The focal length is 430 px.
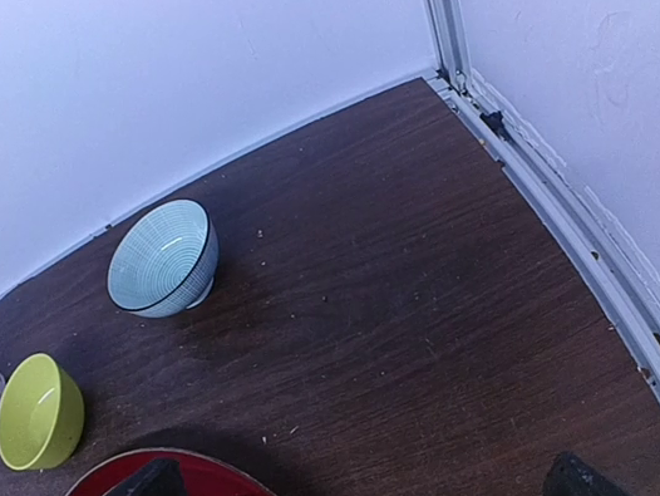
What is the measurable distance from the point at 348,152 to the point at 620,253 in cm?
27.1

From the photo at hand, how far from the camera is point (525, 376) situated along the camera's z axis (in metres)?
0.239

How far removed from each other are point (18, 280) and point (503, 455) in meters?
0.682

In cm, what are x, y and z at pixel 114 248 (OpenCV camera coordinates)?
(-26.0, -0.1, 47.0)

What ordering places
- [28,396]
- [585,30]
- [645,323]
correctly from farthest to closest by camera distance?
1. [28,396]
2. [645,323]
3. [585,30]

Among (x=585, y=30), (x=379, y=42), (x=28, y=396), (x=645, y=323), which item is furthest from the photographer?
(x=379, y=42)

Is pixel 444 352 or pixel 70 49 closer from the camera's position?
pixel 444 352

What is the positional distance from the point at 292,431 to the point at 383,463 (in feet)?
0.221

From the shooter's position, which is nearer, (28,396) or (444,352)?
(444,352)

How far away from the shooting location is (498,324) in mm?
265

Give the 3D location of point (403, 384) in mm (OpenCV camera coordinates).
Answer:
(47, 89, 265)

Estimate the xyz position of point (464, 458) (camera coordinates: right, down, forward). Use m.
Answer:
(0.079, 0.126, 0.223)

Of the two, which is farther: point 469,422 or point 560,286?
point 560,286

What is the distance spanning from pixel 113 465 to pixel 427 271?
0.941ft

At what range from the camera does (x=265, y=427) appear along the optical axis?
27.9cm

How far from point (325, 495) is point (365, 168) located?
0.280 metres

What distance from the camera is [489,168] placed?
13.52 inches

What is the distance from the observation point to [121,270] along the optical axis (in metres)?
0.353

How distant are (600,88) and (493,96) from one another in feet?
0.634

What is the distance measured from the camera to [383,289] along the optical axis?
0.312 metres

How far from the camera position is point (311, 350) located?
11.91 inches

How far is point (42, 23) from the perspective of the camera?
325 millimetres

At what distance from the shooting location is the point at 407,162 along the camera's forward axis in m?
0.380
